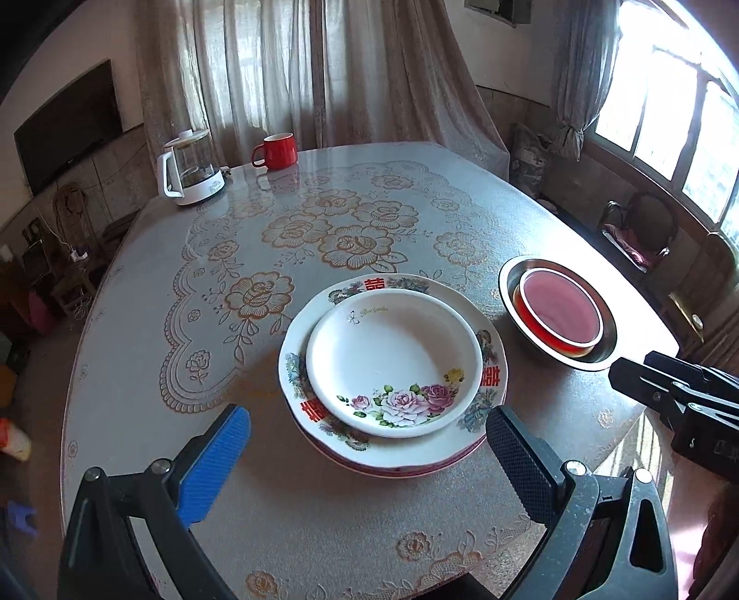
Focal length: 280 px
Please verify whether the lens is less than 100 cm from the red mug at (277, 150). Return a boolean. True
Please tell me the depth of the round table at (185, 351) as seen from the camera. 28.2 cm
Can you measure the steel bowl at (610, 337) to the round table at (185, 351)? 49.7 cm
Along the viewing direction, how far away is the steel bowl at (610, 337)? 24.0 cm
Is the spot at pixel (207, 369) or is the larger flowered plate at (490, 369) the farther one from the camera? The spot at pixel (207, 369)
